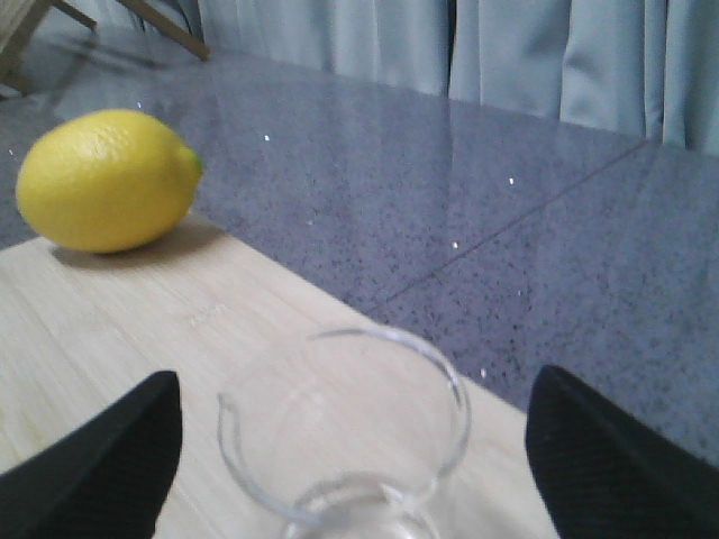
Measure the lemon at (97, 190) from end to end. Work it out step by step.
Actual size ≈ 7.6 cm
Opposite edges: (49, 239), (164, 124)
Size in the image = √((164 − 49)² + (239 − 124)²) = 163 px
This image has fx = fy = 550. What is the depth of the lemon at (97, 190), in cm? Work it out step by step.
Depth = focal length × actual size / size in the image = 550 × 7.6 / 163 = 25.6 cm
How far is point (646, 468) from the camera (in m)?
0.08
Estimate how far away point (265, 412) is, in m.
0.18
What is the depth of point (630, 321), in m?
0.24
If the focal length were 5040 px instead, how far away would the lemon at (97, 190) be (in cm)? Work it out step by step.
Depth = focal length × actual size / size in the image = 5040 × 7.6 / 163 = 235.0 cm
